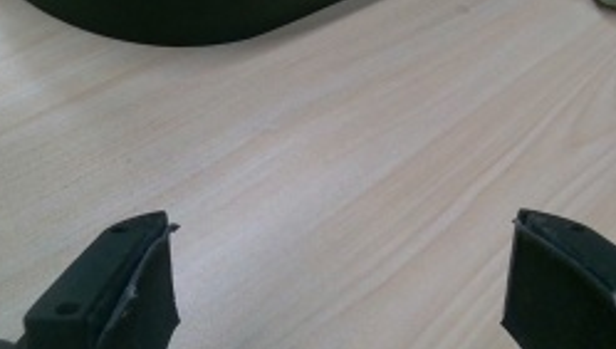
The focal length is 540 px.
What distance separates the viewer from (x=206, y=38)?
201 millimetres

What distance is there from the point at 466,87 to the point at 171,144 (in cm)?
12.5

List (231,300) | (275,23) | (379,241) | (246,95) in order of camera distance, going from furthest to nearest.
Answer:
(275,23) → (246,95) → (379,241) → (231,300)

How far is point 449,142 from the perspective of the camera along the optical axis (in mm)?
208

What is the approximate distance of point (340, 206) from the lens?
0.589ft

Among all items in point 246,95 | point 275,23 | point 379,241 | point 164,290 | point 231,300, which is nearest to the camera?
point 164,290

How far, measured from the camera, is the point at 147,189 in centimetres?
16.5

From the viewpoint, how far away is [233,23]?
0.664ft

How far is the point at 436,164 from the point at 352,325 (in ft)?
0.240

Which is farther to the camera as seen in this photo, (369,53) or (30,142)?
(369,53)

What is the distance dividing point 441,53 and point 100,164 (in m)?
0.150

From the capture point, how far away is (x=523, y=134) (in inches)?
8.70

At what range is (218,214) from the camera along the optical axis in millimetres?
167

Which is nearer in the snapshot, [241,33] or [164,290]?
[164,290]

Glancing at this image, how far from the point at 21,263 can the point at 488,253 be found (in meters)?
0.146

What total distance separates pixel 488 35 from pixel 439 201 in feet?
0.335

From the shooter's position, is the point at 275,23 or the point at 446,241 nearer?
the point at 446,241

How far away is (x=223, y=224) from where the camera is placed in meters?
0.166

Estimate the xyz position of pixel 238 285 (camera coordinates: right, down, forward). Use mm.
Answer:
(-20, 33, 155)

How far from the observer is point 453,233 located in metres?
0.185

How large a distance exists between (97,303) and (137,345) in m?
0.014

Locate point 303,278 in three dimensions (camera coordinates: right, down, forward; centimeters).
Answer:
(-0.2, 3.2, 16.2)

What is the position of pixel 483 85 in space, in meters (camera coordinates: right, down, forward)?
(0.074, -0.037, 0.233)
